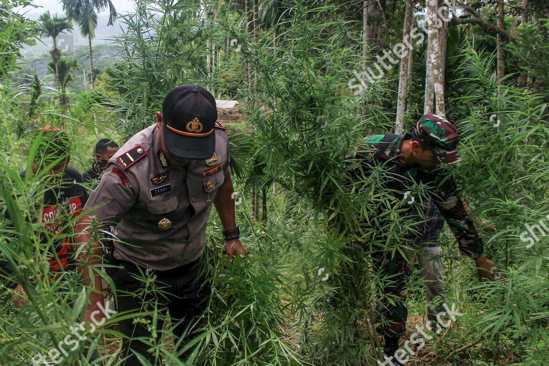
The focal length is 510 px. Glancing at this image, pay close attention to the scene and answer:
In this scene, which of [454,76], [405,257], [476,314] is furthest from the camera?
[454,76]

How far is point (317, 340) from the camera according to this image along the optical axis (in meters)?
3.19

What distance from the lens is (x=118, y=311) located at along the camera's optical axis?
8.87 ft

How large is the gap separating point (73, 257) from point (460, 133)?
8.16 ft

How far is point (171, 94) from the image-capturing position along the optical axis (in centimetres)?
245

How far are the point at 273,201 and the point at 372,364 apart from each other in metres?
1.20

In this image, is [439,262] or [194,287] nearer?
[194,287]

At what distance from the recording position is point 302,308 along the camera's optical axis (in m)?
2.87

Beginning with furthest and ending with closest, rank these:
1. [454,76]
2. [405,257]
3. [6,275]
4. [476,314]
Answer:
[454,76] → [476,314] → [405,257] → [6,275]

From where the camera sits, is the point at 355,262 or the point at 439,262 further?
the point at 439,262

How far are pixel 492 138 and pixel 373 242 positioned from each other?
2.99 feet

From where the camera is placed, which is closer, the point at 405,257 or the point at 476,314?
the point at 405,257

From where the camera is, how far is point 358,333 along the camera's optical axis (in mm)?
3055

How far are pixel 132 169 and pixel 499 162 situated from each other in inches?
80.9

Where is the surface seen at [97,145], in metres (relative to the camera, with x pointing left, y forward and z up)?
(1.36, 3.83, 0.29)

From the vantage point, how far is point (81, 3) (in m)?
31.6

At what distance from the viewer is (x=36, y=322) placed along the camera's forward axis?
1743 mm

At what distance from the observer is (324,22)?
10.0 ft

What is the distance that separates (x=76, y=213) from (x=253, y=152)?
1.10 meters

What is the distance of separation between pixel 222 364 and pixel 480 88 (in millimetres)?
2260

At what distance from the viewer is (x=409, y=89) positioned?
10553 millimetres

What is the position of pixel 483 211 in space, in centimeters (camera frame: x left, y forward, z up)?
(-117, 295, -16)

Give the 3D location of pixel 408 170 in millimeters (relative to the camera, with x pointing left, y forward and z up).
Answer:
(-816, 3200, 76)
